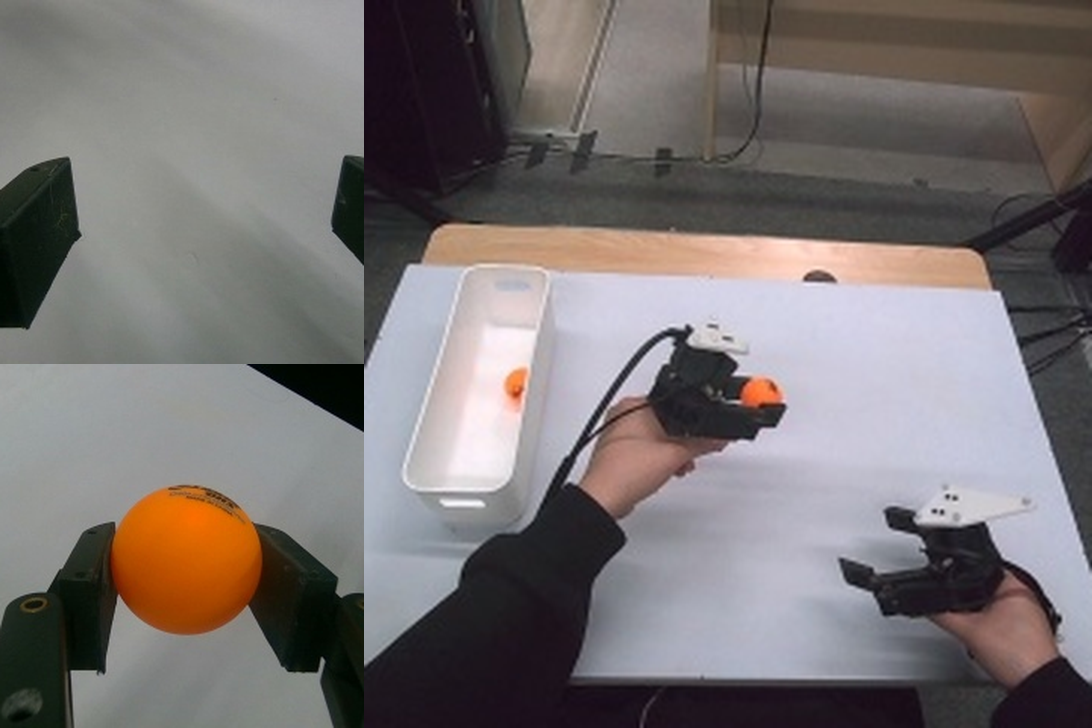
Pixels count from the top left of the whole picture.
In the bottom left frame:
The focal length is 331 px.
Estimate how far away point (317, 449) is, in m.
0.32
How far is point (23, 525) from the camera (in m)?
0.21
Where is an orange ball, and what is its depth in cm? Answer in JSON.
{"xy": [187, 560], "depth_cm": 8.2}
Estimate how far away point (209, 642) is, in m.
0.20
